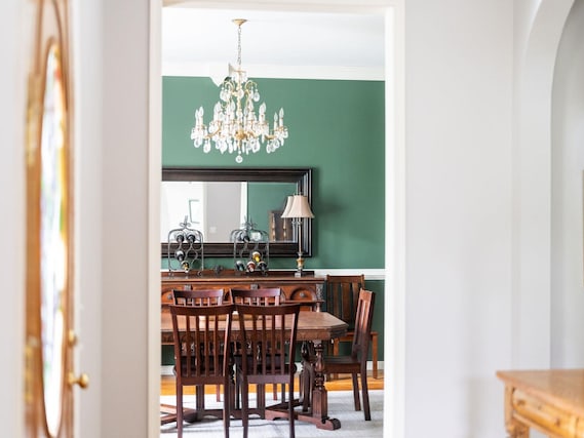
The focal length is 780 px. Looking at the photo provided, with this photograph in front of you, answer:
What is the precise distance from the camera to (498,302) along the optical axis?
3.69 metres

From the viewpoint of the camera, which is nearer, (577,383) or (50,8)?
(50,8)

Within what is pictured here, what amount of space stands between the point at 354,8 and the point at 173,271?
14.5ft

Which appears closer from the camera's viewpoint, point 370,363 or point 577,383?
point 577,383

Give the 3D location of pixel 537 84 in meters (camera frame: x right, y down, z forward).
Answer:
(1.15, -0.63, 3.64)

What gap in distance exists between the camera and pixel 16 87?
172cm

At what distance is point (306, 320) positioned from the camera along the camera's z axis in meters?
5.74

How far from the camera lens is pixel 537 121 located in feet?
12.0

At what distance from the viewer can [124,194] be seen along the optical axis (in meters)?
3.48

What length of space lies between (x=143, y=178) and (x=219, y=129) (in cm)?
309

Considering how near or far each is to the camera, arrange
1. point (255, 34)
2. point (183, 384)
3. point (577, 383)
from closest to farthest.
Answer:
point (577, 383)
point (183, 384)
point (255, 34)

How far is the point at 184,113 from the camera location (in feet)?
25.3

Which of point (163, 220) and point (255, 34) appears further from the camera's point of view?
point (163, 220)

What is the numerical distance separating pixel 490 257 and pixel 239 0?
168 centimetres

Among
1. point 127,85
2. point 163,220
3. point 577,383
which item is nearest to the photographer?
point 577,383

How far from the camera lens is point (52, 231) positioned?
7.12ft

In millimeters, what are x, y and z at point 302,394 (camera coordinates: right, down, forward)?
(81, 1384, 6144)

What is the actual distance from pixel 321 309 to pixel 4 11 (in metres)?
6.19

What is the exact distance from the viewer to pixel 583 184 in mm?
3845

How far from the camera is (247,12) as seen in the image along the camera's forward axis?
5.76m

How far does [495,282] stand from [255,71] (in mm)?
4634

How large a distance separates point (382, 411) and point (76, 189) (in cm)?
407

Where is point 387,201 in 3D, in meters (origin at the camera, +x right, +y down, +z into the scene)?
(0.46, -0.08, 3.76)
